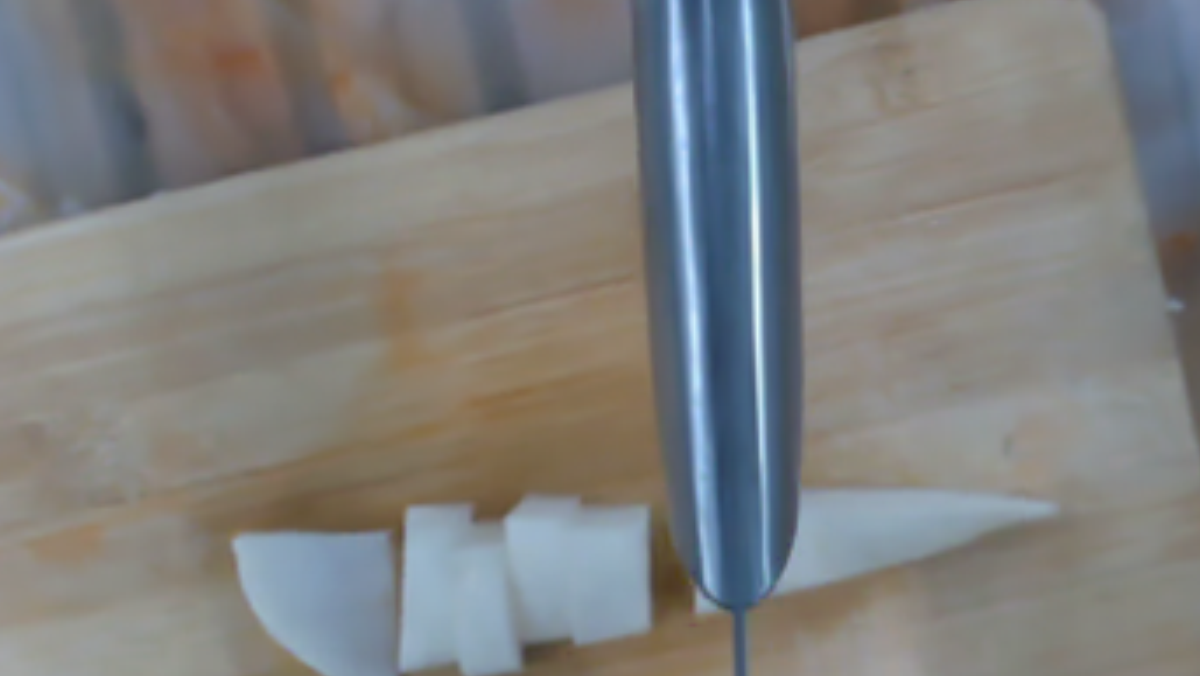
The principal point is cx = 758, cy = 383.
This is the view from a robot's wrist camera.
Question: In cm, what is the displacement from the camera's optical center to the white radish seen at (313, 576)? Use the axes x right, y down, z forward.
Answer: (-9.0, 3.9, 32.0)

